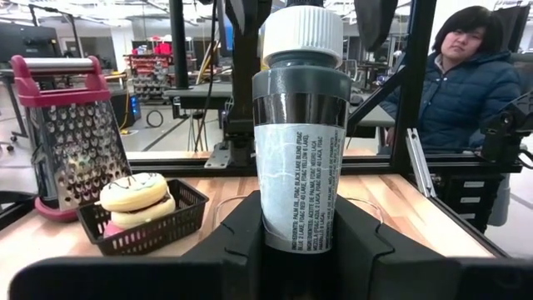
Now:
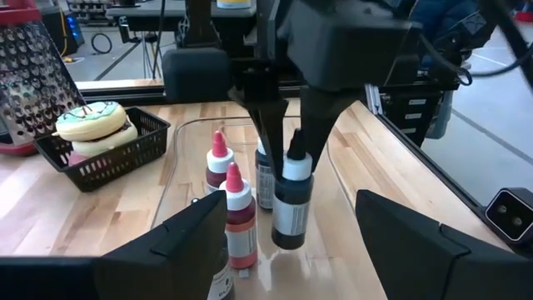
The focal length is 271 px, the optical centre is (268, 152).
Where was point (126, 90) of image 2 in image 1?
[169, 161]
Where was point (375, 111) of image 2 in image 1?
[427, 193]
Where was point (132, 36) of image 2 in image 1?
[182, 113]
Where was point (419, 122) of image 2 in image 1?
[478, 206]
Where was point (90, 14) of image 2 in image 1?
[150, 95]
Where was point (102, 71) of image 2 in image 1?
[151, 142]
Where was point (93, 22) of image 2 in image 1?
[151, 102]
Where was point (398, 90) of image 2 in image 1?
[449, 171]
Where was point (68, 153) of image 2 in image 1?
[106, 223]
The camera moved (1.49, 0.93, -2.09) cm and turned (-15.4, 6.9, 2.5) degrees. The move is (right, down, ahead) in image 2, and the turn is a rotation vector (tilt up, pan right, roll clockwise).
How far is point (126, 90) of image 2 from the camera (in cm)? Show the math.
Same point in image 1: (169, 161)
Lens distortion: small
Without the rotation = (169, 161) rotated by (15.4, -6.9, -2.5) degrees = (126, 91)
Shift in y = 91 - 90 = 1 px, too small to triangulate
Estimated depth ≈ 62.7 cm
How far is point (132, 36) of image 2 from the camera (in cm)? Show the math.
Same point in image 1: (182, 113)
Lens distortion: small
Without the rotation = (182, 113) rotated by (15.4, -6.9, -2.5) degrees = (132, 35)
Shift in y = 35 - 36 = -1 px, too small to triangulate
Estimated depth ≈ 94.4 cm
